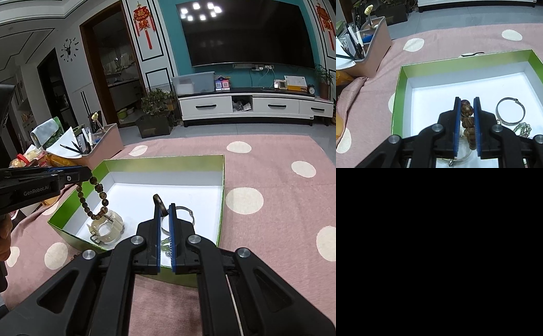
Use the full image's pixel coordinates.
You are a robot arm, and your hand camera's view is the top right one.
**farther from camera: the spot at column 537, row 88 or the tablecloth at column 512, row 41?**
the tablecloth at column 512, row 41

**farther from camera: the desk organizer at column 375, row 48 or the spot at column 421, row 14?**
the spot at column 421, row 14

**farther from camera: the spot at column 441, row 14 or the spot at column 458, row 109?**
the spot at column 441, row 14

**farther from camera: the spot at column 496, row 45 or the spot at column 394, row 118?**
the spot at column 496, row 45

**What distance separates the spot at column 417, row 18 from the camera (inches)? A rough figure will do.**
61 inches

